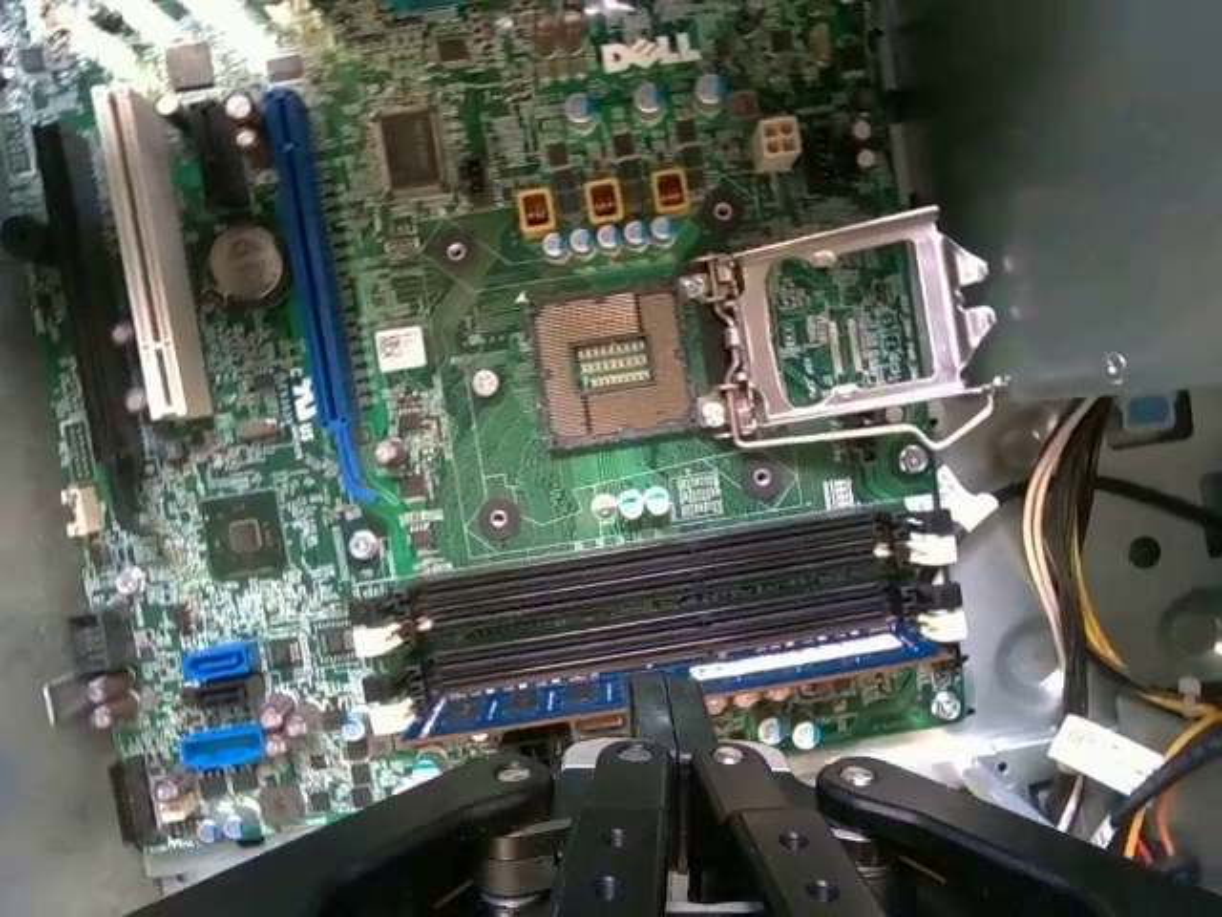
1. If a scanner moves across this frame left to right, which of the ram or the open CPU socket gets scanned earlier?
the open CPU socket
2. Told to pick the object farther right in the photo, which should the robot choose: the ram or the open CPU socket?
the ram
